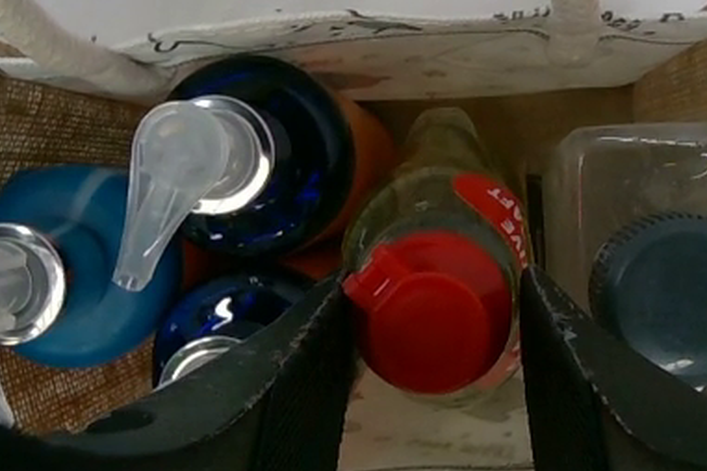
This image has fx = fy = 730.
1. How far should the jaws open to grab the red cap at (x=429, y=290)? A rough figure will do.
roughly 3 cm
